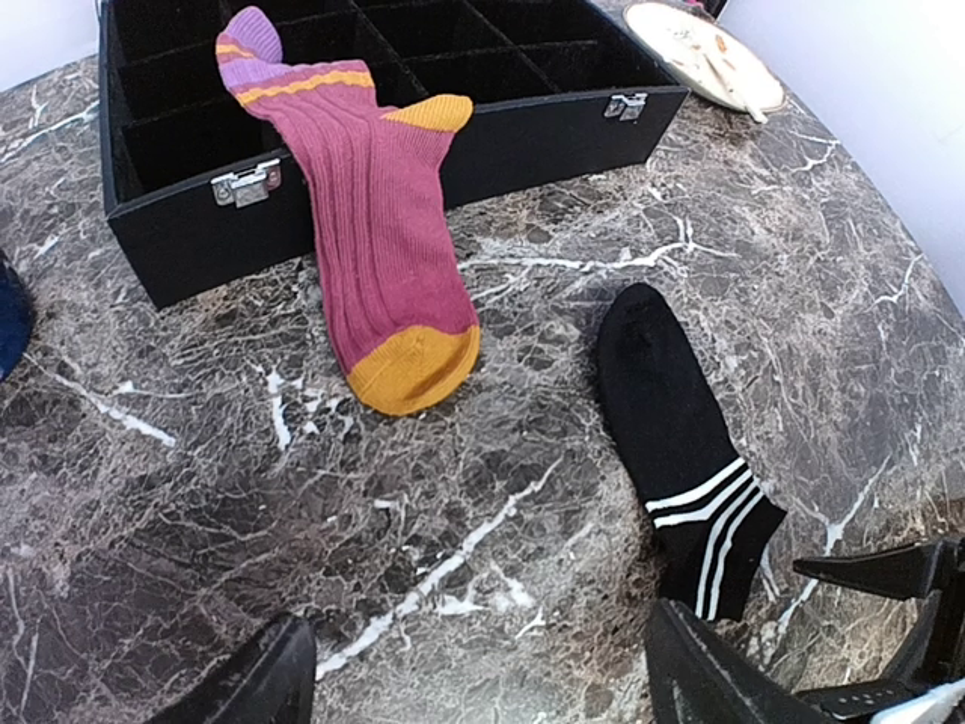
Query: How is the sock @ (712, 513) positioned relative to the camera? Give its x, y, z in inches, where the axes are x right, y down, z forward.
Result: (5.1, 3.1, 9.8)
